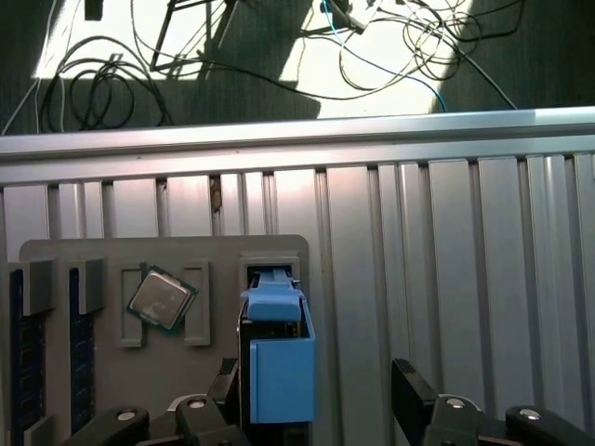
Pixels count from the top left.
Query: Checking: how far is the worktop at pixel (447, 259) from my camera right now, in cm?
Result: 28.4 cm.
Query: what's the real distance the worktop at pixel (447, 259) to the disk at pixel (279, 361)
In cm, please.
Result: It's about 20.8 cm.
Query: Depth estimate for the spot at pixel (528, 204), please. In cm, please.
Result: Looks like 28.9 cm.
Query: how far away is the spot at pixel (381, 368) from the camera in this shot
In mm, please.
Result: Somewhere near 280 mm.
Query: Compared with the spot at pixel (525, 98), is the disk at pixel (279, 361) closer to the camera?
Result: yes
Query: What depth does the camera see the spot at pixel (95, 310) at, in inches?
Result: About 10.2 in from the camera.
